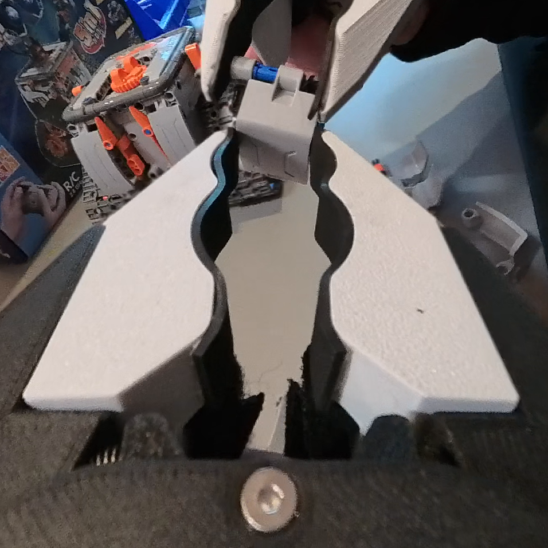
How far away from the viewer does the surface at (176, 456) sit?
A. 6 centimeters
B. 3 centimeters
A
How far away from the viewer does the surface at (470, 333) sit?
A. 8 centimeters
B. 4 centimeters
A
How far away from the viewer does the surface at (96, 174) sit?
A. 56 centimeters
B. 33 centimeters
B
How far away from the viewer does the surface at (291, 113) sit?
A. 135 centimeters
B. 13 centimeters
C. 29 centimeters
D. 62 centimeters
B
